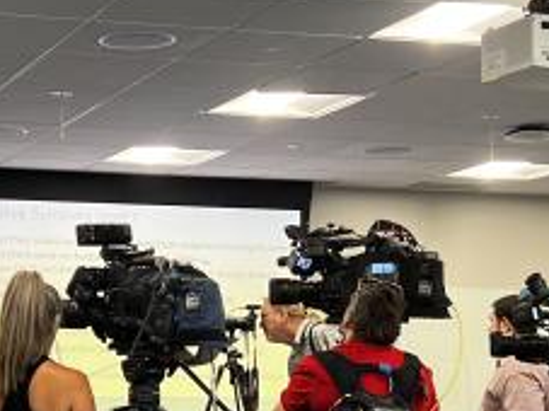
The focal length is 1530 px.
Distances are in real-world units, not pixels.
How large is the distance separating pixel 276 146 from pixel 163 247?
1.56 m

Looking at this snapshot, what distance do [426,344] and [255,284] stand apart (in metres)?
1.54

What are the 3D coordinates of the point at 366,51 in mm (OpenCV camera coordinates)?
(399, -687, 7027)

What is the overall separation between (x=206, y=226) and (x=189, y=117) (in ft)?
8.05

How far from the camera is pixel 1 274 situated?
10289mm

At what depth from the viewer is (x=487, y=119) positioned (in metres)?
8.83

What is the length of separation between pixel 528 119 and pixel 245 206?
8.88 feet

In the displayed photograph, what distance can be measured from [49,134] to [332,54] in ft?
8.16

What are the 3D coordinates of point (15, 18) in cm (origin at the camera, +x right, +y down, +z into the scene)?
(-106, -77, 620)

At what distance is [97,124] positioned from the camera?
8.65 metres

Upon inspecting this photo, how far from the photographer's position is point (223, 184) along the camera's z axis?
1098 centimetres

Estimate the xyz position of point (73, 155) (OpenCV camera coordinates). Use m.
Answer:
(-1.28, -0.32, 9.77)

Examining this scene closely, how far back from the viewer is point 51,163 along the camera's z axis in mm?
10059

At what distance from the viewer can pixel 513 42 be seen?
613cm

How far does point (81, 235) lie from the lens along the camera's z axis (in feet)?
13.5

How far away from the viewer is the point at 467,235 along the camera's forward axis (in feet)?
39.2

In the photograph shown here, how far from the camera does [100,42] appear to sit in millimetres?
6676

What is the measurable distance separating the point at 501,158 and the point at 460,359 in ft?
6.71
